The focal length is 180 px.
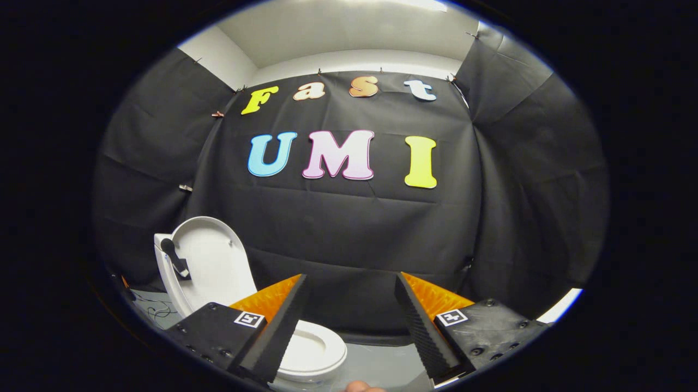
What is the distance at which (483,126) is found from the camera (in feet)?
2.59

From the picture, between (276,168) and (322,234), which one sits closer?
(322,234)

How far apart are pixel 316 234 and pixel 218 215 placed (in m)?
0.78

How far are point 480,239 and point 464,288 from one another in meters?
0.31

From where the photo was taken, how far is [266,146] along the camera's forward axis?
1028 millimetres

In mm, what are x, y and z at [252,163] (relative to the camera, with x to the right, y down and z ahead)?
(-660, -302, 1009)

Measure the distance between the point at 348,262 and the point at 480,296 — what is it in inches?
27.60

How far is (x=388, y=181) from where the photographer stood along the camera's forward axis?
83.4 cm

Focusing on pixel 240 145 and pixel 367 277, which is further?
pixel 240 145

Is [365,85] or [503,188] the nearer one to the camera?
[503,188]

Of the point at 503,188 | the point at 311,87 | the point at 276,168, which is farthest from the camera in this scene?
the point at 311,87

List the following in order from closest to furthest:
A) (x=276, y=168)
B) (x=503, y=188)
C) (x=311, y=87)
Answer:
(x=503, y=188), (x=276, y=168), (x=311, y=87)

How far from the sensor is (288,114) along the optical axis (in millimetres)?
1076

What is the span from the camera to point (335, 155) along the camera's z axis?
90.8 centimetres

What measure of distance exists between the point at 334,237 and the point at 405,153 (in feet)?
1.96

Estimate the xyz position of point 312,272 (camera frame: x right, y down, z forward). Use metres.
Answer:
(-0.191, 0.369, 0.758)

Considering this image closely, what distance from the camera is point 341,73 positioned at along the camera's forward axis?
3.775ft

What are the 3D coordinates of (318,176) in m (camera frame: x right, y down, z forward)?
(-0.182, -0.156, 0.890)

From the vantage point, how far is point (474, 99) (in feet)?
2.62

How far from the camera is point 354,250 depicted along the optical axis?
762 millimetres

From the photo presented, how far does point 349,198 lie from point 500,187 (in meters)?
0.80

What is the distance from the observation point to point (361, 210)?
80.8 cm

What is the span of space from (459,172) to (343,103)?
88.8cm
